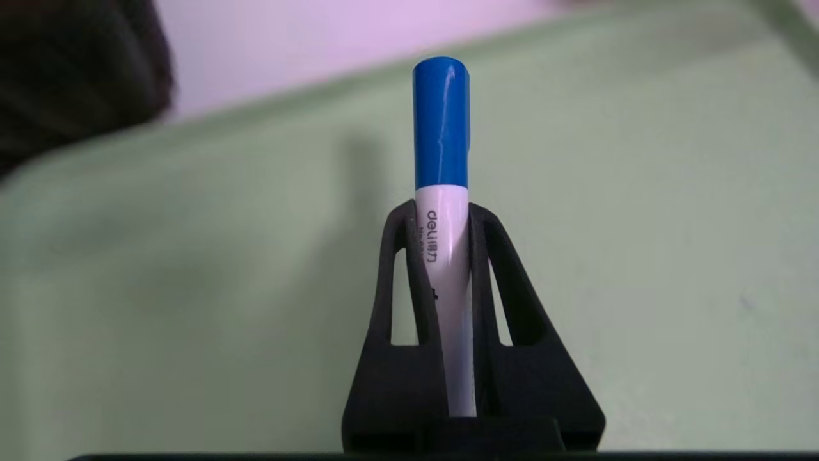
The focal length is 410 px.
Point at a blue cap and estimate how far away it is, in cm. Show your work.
Pixel: (442, 129)
Endpoints: (440, 56), (442, 184)
Apparent span = sqrt((442 - 440)**2 + (184 - 56)**2) = 128 px
Physical span ~ 3.7 cm
Depth = focal length * physical span / apparent span = 410 * 3.7 / 128 = 11.9 cm
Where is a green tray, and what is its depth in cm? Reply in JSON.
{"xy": [640, 255], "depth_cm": 17.2}
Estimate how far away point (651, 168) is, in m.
0.19
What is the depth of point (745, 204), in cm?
18.1
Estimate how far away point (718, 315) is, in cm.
16.4
